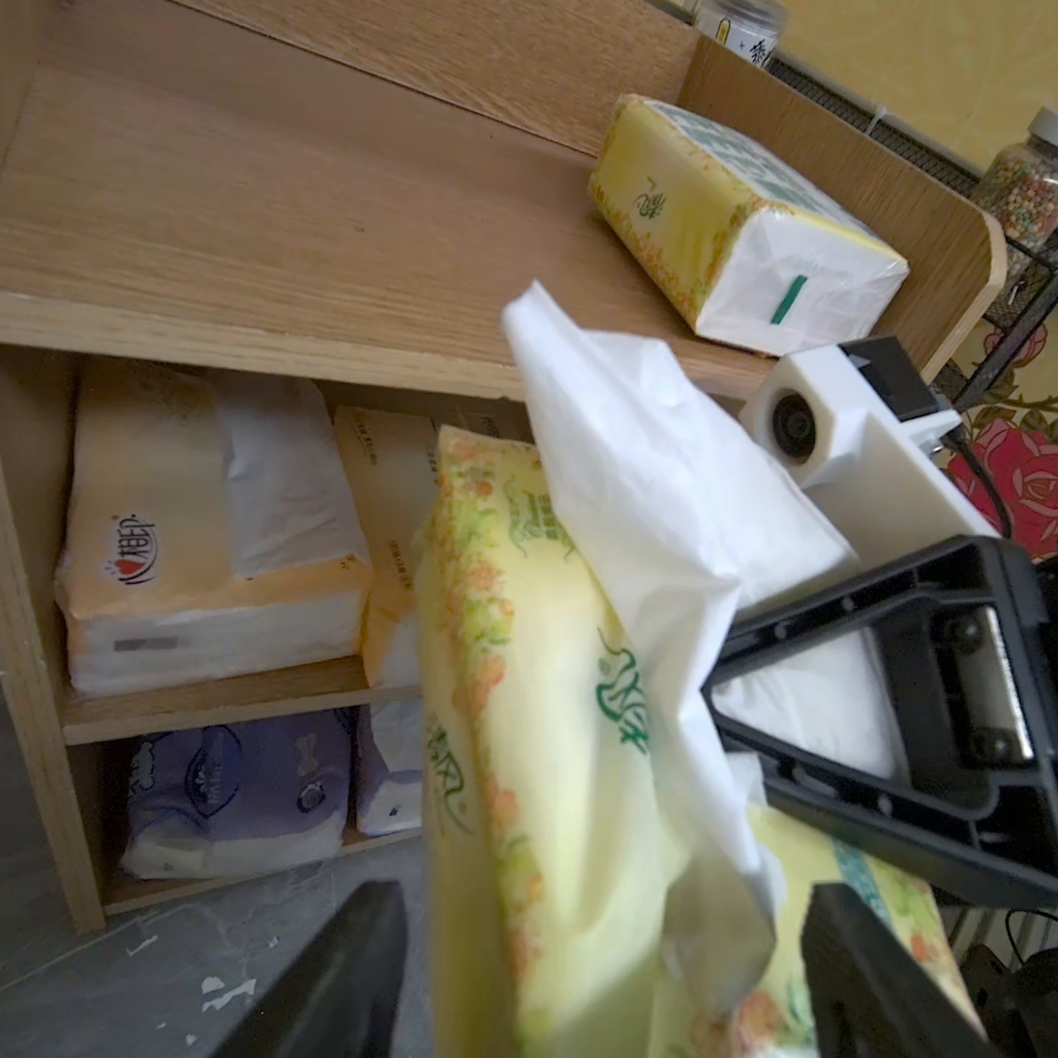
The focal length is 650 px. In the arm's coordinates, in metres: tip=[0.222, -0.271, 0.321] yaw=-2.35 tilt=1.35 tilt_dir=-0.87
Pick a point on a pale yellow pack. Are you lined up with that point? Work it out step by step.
Pale yellow pack: pixel (385, 441)
Spot straight below the gripper: (584, 929)
Gap right in the picture ≈ -0.067 m
Gap up in the picture ≈ 0.225 m
Picture right, in the arm's axes = (cos(yaw), sin(yaw)) = (cos(-2.35), sin(-2.35)) = (-0.703, -0.711)
Picture up, in the arm's axes = (-sin(yaw), cos(yaw)) = (0.711, -0.703)
Move = gap right · picture right + gap up · picture up = -0.067 · (-0.703, -0.711) + 0.225 · (0.711, -0.703) = (0.207, -0.111) m
New position = tip + move = (0.222, -0.271) + (0.207, -0.111) = (0.429, -0.382) m
Distance to move = √(0.207² + (-0.111)²) = 0.235 m
Lined up (within 0.02 m)? 0.235 ≥ 0.02, so no
